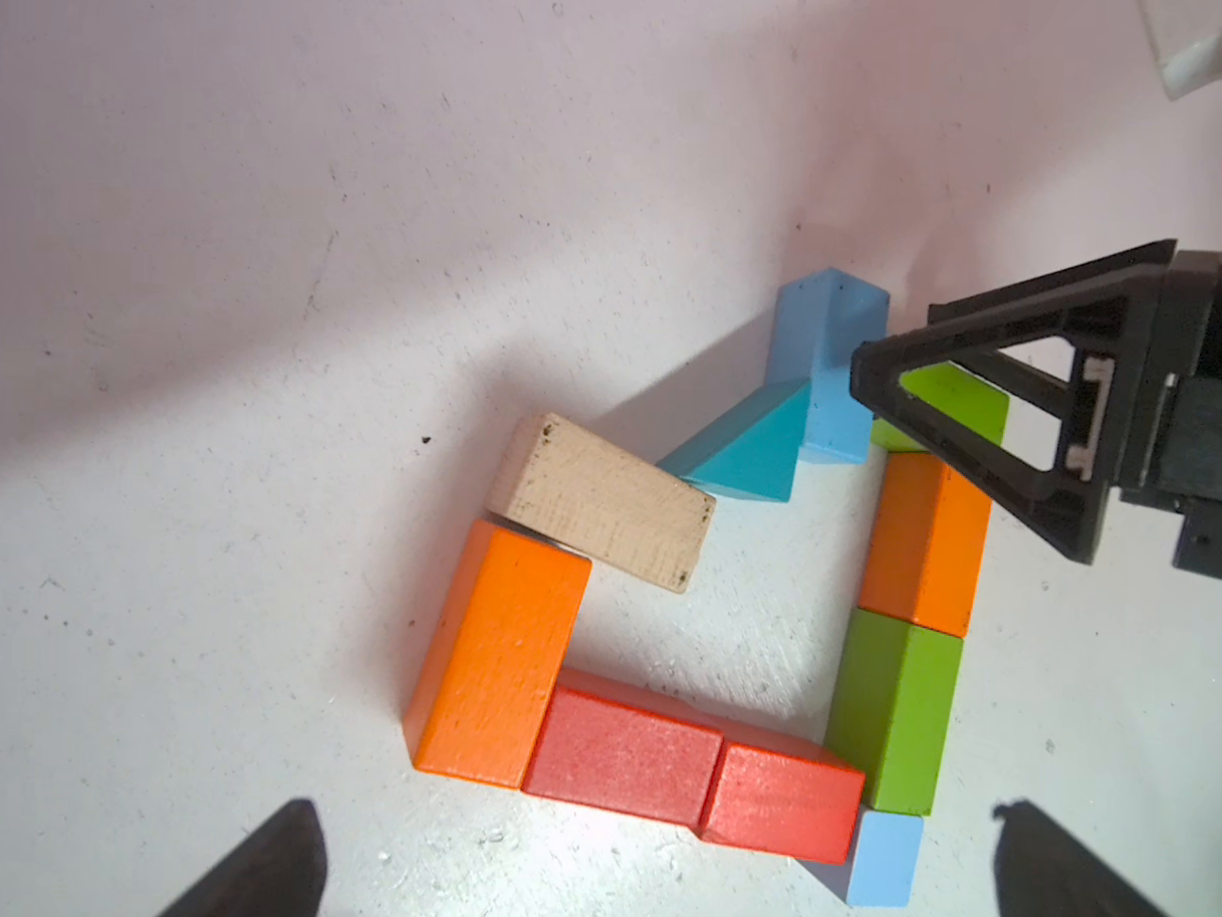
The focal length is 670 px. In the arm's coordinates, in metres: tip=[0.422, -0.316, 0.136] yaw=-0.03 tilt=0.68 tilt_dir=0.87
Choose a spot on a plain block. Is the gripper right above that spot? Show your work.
Plain block: pixel (581, 490)
Spot straight below the gripper: (497, 679)
Offset right in the picture ≈ 0.022 m
Offset up in the picture ≈ 0.046 m
Picture right, in the arm's axes = (cos(yaw), sin(yaw)) = (cos(-0.03), sin(-0.03)) = (1.000, -0.030)
Picture up, in the arm's axes = (-sin(yaw), cos(yaw)) = (0.030, 1.000)
Move = offset right × picture right + offset up × picture up = 0.022 × (1.000, -0.030) + 0.046 × (0.030, 1.000) = (0.023, 0.045) m
Goal = tip + move = (0.422, -0.316) + (0.023, 0.045) = (0.445, -0.271) m
Distance to move = √(0.023² + 0.045²) = 0.051 m
Lined up (within 0.02 m)? 0.051 ≥ 0.02, so no
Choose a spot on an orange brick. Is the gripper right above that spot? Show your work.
Orange brick: pixel (930, 524)
Spot straight below the gripper: (497, 679)
Offset right in the picture ≈ 0.156 m
Offset up in the picture ≈ 0.034 m
Picture right, in the arm's axes = (cos(yaw), sin(yaw)) = (cos(-0.03), sin(-0.03)) = (1.000, -0.030)
Picture up, in the arm's axes = (-sin(yaw), cos(yaw)) = (0.030, 1.000)
Move = offset right × picture right + offset up × picture up = 0.156 × (1.000, -0.030) + 0.034 × (0.030, 1.000) = (0.157, 0.029) m
Goal = tip + move = (0.422, -0.316) + (0.157, 0.029) = (0.579, -0.287) m
Distance to move = √(0.157² + 0.029²) = 0.160 m
Lined up (within 0.02 m)? 0.160 ≥ 0.02, so no
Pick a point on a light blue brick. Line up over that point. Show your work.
Light blue brick: pixel (829, 314)
Spot straight below the gripper: (497, 679)
Offset right in the picture ≈ 0.107 m
Offset up in the picture ≈ 0.099 m
Picture right, in the arm's axes = (cos(yaw), sin(yaw)) = (cos(-0.03), sin(-0.03)) = (1.000, -0.030)
Picture up, in the arm's axes = (-sin(yaw), cos(yaw)) = (0.030, 1.000)
Move = offset right × picture right + offset up × picture up = 0.107 × (1.000, -0.030) + 0.099 × (0.030, 1.000) = (0.110, 0.096) m
Goal = tip + move = (0.422, -0.316) + (0.110, 0.096) = (0.532, -0.220) m
Distance to move = √(0.110² + 0.096²) = 0.146 m
Lined up before the move (within 0.02 m)? 0.146 ≥ 0.02, so no
